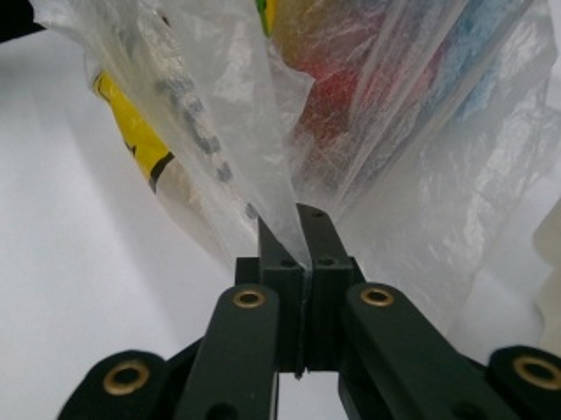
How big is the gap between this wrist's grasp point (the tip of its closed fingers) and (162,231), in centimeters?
12.2

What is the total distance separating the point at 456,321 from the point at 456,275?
22 millimetres

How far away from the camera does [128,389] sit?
2.03 inches

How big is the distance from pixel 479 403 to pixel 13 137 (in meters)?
0.34

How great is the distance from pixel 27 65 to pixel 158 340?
0.32m

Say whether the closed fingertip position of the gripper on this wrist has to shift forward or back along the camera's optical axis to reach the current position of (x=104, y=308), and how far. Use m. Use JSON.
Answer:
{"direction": "forward", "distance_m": 0.073}

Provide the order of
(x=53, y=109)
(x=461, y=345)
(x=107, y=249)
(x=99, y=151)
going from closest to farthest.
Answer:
(x=461, y=345)
(x=107, y=249)
(x=99, y=151)
(x=53, y=109)

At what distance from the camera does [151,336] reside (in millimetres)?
175

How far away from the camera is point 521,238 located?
195mm

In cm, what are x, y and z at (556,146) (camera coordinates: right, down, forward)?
(15.5, -3.6, 22.2)

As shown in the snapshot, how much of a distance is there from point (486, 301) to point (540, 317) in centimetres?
2.2

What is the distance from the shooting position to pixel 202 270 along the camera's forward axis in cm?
19.6

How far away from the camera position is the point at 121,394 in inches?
1.99

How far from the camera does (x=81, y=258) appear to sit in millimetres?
206

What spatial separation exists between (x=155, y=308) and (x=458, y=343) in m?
0.14

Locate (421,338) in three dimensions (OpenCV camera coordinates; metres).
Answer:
(0.022, 0.020, 0.061)

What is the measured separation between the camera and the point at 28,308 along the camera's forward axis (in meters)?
0.19

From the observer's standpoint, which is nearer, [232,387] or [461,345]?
[232,387]

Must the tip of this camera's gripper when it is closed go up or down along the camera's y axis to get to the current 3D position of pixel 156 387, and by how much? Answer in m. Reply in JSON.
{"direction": "down", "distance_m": 0.018}

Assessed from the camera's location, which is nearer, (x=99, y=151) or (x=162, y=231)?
(x=162, y=231)

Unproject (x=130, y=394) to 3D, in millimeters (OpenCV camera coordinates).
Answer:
(-21, 25, 51)

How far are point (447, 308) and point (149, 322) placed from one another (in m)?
0.14

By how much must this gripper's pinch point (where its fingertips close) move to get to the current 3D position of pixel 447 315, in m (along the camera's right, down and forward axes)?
(0.072, 0.041, 0.060)

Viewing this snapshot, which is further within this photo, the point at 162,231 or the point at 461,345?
the point at 162,231

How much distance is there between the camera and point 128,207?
22.6 centimetres

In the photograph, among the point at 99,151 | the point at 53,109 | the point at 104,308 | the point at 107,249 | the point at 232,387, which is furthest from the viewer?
the point at 53,109

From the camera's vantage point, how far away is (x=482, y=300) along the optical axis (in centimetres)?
17.6
